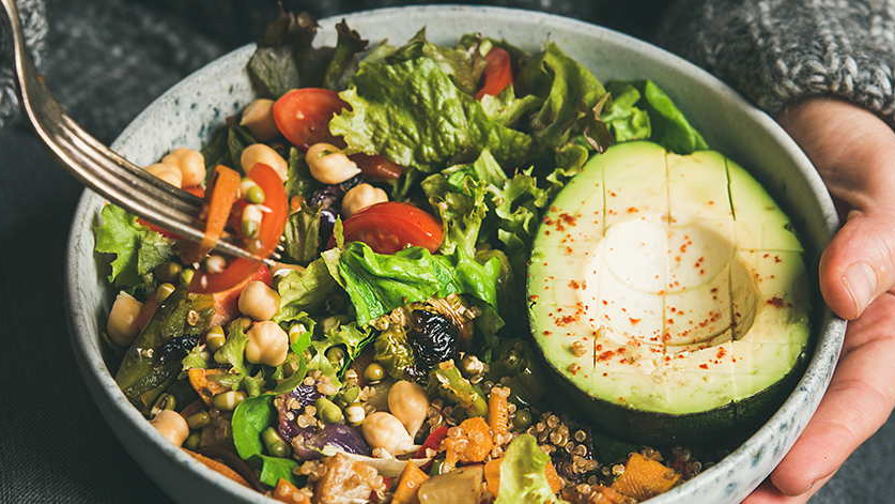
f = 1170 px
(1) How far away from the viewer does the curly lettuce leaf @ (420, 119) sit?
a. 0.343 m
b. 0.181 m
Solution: a
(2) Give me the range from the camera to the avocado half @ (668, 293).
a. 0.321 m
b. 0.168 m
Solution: a
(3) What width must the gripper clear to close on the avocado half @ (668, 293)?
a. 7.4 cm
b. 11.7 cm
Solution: a
